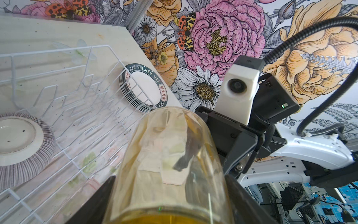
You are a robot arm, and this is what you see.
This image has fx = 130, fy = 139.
Do you think the spot at (220, 14) or the grey-striped bowl located at (16, 147) is closer to the camera? Answer in a sentence. The nearer to the camera, of the spot at (220, 14) and the grey-striped bowl located at (16, 147), is the grey-striped bowl located at (16, 147).
Let me know the depth of the spot at (24, 183). (in centimeters) Tell me briefly. The depth of the spot at (24, 183) is 21.8 cm.
Which is farther away in this picture, the spot at (251, 155) or the spot at (240, 159)? Answer in a sentence. Between the spot at (240, 159) and the spot at (251, 155), the one that lies farther from the camera is the spot at (251, 155).
Need depth of the spot at (18, 164) from the camera. (in centimeters) Tell me briefly. The spot at (18, 164) is at a depth of 18.0 cm.
Quick one: the spot at (94, 24) or the spot at (35, 133), which is farther out from the camera? Answer in a sentence. Between the spot at (35, 133) and the spot at (94, 24), the greater distance from the camera belongs to the spot at (94, 24).
